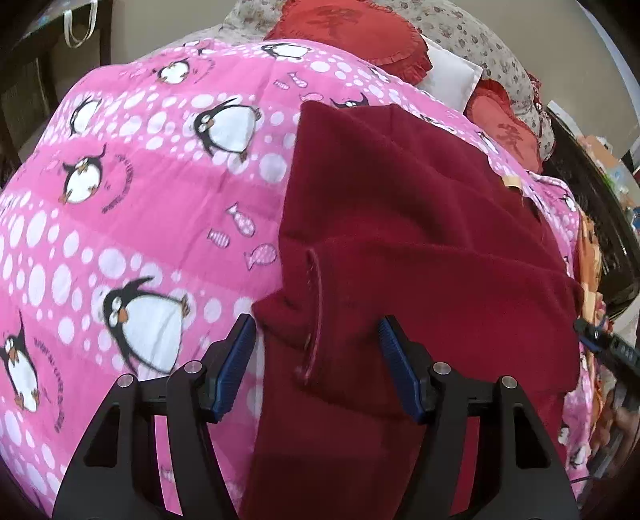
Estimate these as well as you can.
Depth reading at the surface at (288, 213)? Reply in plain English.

Close to 5.4 inches.

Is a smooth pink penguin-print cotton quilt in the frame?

yep

